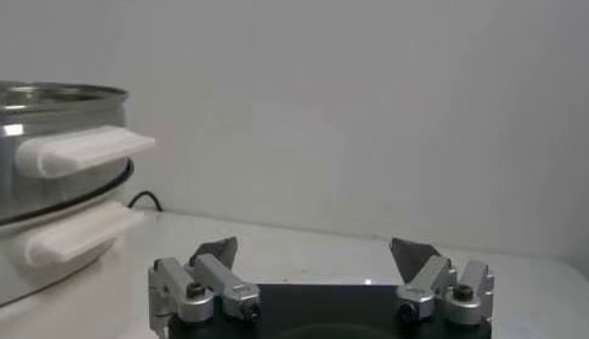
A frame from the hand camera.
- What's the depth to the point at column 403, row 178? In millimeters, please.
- 571 millimeters
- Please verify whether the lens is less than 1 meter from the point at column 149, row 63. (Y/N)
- Y
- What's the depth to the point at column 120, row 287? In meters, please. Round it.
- 0.37 meters
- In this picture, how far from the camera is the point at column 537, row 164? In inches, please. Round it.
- 21 inches
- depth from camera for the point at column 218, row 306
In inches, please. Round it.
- 6 inches
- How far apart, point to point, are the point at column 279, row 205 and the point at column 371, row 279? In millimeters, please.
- 196 millimeters
